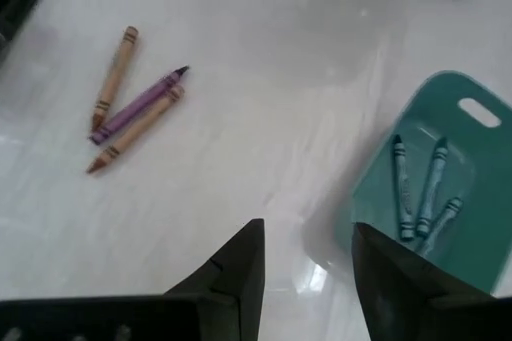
Relative to the gripper's fingertips, the closer of the purple crayon @ [132, 110] and the brown paper-wrapped crayon @ [126, 49] is the purple crayon.
The brown paper-wrapped crayon @ [126, 49] is the target; the vertical direction the teal basket @ [497, 160] needs to travel in the image is up.
Best lateral move for the gripper to line up with the teal basket @ [497, 160]: right.
To place the brown paper-wrapped crayon @ [126, 49] at the teal crayon @ [439, 155], the robot would have to move it horizontally to the right in the image.
In image terms, the vertical direction the teal crayon @ [439, 155] must move to reach the brown paper-wrapped crayon @ [126, 49] is up.
